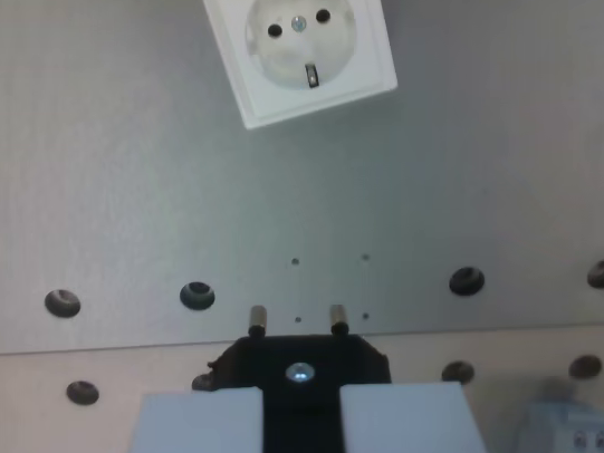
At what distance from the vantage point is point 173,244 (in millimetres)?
340

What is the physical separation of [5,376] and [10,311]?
4.5 centimetres

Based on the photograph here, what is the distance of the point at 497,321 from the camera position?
1.219ft

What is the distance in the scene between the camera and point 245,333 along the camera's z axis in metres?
0.368

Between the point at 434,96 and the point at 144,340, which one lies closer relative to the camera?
the point at 434,96

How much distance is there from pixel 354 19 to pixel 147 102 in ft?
0.357

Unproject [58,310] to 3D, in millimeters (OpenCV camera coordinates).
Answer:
(-128, 44, 356)

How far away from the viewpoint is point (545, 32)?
30.1 centimetres

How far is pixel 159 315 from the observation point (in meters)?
0.360

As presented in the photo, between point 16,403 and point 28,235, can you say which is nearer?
point 28,235

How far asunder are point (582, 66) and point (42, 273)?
0.277 meters

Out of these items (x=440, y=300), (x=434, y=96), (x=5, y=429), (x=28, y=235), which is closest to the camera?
(x=434, y=96)

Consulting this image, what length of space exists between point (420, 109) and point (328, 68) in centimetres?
7.1

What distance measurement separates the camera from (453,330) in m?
0.373

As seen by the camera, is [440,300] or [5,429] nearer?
[440,300]

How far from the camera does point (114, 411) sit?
389 millimetres

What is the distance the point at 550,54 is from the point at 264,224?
0.153 m

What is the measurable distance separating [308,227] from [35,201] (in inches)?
5.26

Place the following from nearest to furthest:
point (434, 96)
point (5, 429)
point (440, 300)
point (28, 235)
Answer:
1. point (434, 96)
2. point (28, 235)
3. point (440, 300)
4. point (5, 429)

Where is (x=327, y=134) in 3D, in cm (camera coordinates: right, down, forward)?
(1.2, -4.3, 31.7)

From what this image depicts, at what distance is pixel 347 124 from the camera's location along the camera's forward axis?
31.6cm

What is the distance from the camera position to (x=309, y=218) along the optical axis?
337 mm

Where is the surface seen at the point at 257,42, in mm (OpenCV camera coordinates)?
(-17, -69, 255)
